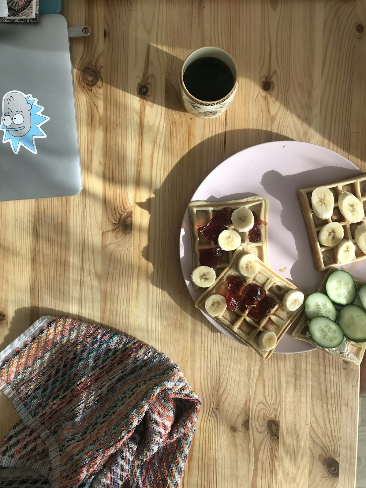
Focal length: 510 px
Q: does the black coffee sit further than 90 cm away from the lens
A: no
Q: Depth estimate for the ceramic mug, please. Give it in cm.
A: From the viewpoint of this photo, the ceramic mug is 59.6 cm away.
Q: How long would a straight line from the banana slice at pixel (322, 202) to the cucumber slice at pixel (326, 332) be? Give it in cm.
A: The distance from the banana slice at pixel (322, 202) to the cucumber slice at pixel (326, 332) is 15.9 cm.
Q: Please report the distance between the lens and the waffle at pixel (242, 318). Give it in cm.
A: Along the camera's viewing axis, the waffle at pixel (242, 318) is 63.9 cm out.
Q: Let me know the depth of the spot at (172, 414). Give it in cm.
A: The distance between the lens and the spot at (172, 414) is 65.6 cm.
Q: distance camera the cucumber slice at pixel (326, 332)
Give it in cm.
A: Relative to the camera, the cucumber slice at pixel (326, 332) sits at a depth of 62.7 cm.
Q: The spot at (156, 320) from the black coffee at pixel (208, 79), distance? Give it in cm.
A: distance from the spot at (156, 320) to the black coffee at pixel (208, 79) is roughly 30.9 cm
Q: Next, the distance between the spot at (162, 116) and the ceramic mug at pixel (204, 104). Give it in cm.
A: The spot at (162, 116) and the ceramic mug at pixel (204, 104) sit about 8.8 cm from each other.
